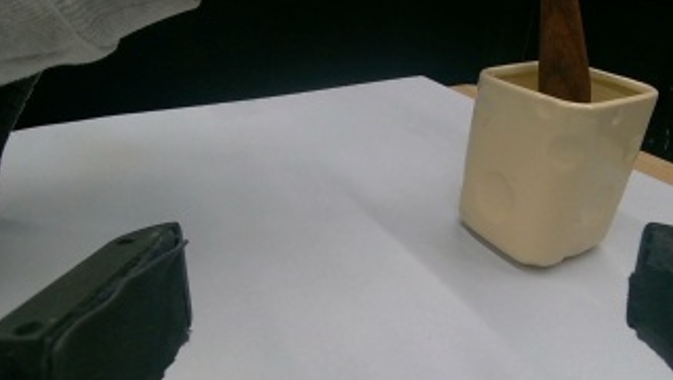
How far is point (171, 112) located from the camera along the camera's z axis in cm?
51.1

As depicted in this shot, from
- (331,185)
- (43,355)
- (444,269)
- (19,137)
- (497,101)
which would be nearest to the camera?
(43,355)

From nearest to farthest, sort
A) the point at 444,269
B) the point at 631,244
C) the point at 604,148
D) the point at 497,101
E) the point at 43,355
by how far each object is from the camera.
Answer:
the point at 43,355 < the point at 604,148 < the point at 497,101 < the point at 444,269 < the point at 631,244

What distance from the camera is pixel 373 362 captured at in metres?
0.221

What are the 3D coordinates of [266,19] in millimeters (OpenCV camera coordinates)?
(-125, -307, 846)

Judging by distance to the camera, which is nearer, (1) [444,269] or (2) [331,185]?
(1) [444,269]

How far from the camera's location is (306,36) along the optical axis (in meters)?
0.898

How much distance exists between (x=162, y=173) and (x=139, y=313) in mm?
341

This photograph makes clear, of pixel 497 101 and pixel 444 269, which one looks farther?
pixel 444 269

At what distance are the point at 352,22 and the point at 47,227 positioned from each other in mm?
758

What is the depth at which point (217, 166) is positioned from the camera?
1.325ft

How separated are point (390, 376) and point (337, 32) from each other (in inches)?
32.62

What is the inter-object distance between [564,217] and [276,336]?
175 mm

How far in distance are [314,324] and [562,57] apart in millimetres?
208

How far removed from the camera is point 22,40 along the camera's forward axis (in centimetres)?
24.7

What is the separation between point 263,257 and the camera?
11.58 inches

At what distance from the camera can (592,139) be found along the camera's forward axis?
0.231m

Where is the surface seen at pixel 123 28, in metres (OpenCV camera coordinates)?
(-0.116, -0.088, 0.260)

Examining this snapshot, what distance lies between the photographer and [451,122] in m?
0.501

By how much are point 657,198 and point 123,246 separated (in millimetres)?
414

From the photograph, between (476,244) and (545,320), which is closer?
(545,320)

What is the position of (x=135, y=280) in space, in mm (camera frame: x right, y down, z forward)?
(-31, 14, 72)

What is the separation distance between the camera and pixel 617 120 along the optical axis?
232mm
